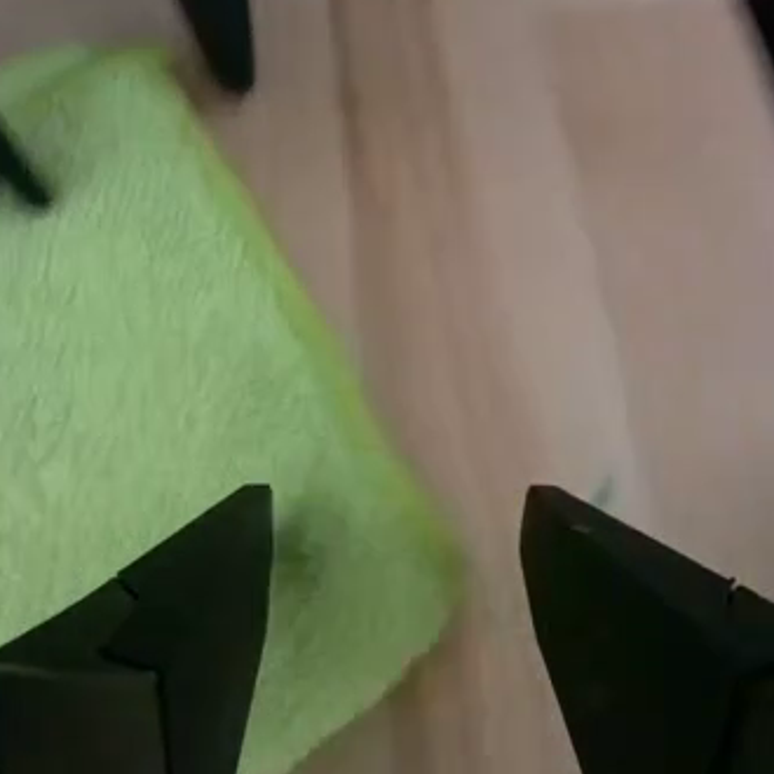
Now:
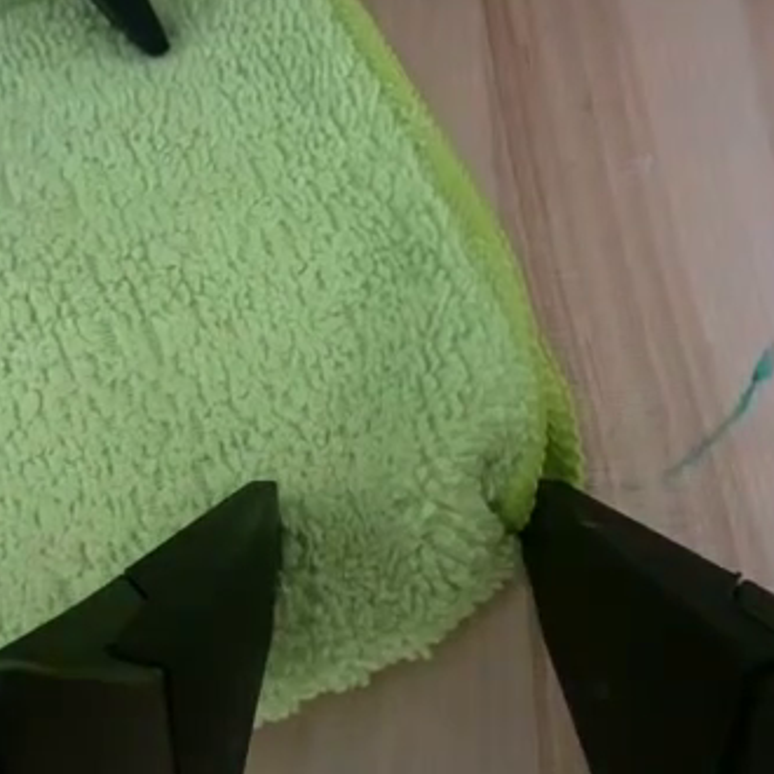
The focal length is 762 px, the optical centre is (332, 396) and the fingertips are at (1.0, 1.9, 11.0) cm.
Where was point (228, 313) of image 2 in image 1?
[107, 460]
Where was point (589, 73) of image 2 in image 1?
[441, 233]
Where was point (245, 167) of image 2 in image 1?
[120, 320]
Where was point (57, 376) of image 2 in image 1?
out of view
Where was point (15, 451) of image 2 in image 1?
out of view
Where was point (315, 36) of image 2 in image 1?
[185, 196]
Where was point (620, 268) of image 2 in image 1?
[470, 405]
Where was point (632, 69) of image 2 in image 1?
[477, 226]
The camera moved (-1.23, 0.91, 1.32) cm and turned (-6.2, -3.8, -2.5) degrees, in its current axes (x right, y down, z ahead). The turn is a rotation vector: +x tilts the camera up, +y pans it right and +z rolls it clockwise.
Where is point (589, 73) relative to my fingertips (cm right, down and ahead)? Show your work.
In image 1: (441, 233)
Lens distortion: small
With the camera's turn undone = (441, 233) rotated by (6.2, 3.8, 2.5) degrees = (506, 148)
Shift in x = 506 - 589 = -83 px
Pixels from centre = 506 - 332 = 174 px
Depth = (focal length * move right - pixels from centre * move ahead) / shift = (762 * (-1.23) - 174 * 1.32) / (-83) = (-937.26 - 229.68) / (-83) = -1166.94 / (-83) = 14.1 cm
Right of the camera = (x - centre x) * depth / focal length = (589 - 332) * 14.1 / 762 = 4.8 cm
Down from the camera = (y - centre y) * depth / focal length = (73 - 396) * 14.1 / 762 = -6.0 cm
From the fingertips = (right, down, depth) - fingertips = (4.8, -6.0, 14.1) - (1.0, 1.9, 11.0) = (3.8, -7.9, 3.1) cm
Would the fingertips close on that exact spot? no
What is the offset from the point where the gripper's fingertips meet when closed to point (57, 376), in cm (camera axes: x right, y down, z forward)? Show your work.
In image 1: out of view, so can't triangulate
Depth by eye ~ 12.7 cm
Right of the camera = (x - centre x) * depth / focal length = (57 - 332) * 12.7 / 762 = -4.6 cm
Down from the camera = (y - centre y) * depth / focal length = (376 - 396) * 12.7 / 762 = -0.3 cm
From the fingertips = (right, down, depth) - fingertips = (-4.6, -0.3, 12.7) - (1.0, 1.9, 11.0) = (-5.6, -2.2, 1.7) cm
Would the fingertips close on that exact spot? no
